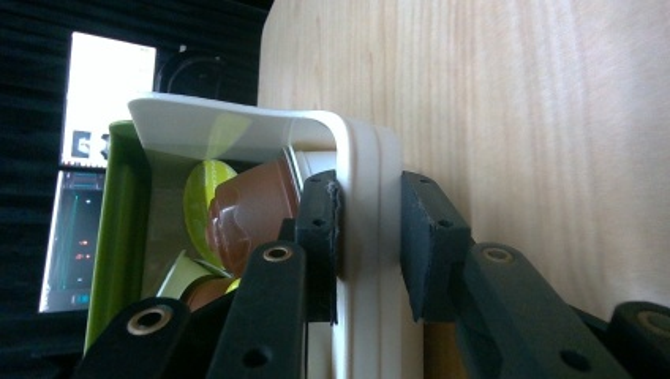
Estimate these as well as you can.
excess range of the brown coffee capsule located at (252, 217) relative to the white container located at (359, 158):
2 cm
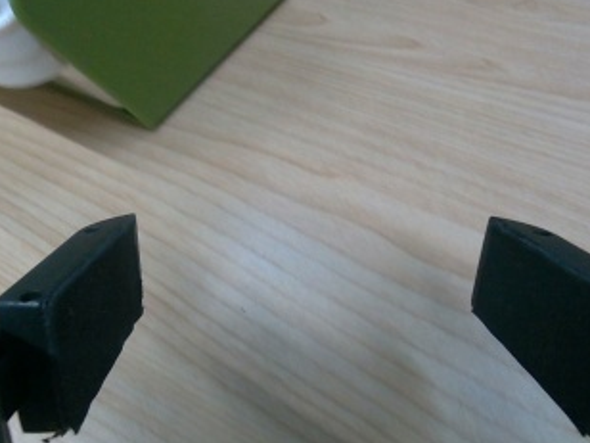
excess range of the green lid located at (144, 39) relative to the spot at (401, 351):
2 cm
